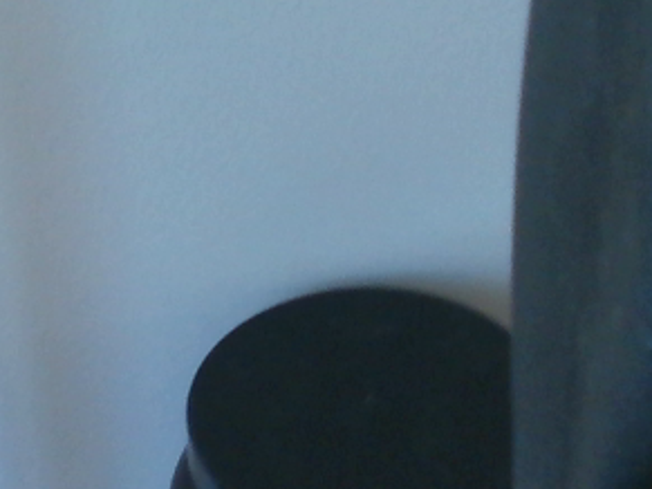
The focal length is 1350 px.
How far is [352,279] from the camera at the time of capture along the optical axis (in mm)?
470

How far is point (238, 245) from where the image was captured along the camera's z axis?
0.453 meters

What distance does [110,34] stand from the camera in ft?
1.311

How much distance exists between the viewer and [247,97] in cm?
42.1

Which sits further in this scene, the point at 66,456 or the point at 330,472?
the point at 66,456

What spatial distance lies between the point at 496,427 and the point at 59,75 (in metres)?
0.168

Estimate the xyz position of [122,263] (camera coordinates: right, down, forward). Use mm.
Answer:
(-68, 6, 448)

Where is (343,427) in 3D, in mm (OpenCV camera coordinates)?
(5, 55, 409)

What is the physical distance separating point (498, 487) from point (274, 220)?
11.7 cm

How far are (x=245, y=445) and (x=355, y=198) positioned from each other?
3.76 inches

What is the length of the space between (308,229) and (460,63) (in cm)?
7.5

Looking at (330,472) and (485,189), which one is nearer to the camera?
(330,472)

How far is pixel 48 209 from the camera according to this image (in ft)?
1.413

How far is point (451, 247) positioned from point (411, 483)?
105 millimetres

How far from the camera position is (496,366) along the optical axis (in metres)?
0.430

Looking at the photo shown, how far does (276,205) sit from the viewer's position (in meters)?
0.447

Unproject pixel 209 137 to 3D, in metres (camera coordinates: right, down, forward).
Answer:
(-0.037, -0.034, 0.427)

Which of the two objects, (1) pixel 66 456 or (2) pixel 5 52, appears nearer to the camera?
(2) pixel 5 52

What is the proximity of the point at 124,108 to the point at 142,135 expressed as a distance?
0.011m

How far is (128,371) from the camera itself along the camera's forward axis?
475mm

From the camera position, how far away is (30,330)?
0.456 metres
